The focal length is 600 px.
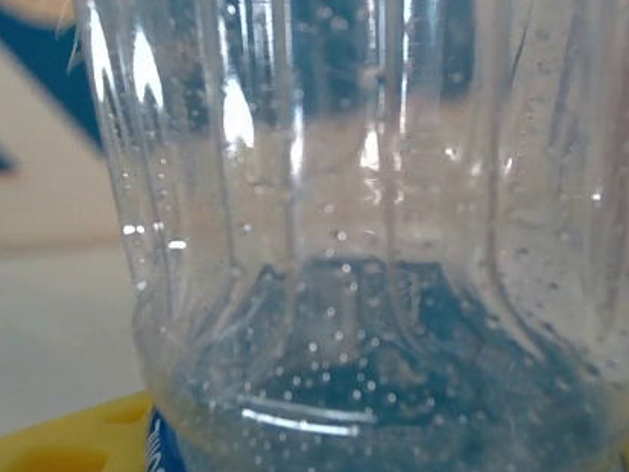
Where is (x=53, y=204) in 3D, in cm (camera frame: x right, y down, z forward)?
(-30.7, -3.9, 72.7)

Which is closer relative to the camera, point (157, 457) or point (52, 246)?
point (157, 457)

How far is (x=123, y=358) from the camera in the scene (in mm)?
617

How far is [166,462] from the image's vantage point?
70 mm

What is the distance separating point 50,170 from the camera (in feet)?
2.209

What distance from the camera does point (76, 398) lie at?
2.002 feet

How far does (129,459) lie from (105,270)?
0.686m

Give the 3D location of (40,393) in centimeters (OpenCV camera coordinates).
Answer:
(-27.8, 16.0, 63.8)

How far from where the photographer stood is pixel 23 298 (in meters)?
0.759

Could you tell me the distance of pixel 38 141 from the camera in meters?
0.635

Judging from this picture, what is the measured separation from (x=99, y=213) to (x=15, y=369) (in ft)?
0.622

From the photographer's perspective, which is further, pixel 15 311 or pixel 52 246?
pixel 52 246

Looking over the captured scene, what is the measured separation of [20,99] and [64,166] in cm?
9.1

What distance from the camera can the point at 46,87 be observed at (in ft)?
1.850

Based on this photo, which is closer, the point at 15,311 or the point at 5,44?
the point at 5,44

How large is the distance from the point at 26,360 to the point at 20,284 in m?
0.138

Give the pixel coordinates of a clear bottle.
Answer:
(379, 170)

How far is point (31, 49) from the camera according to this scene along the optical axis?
528mm
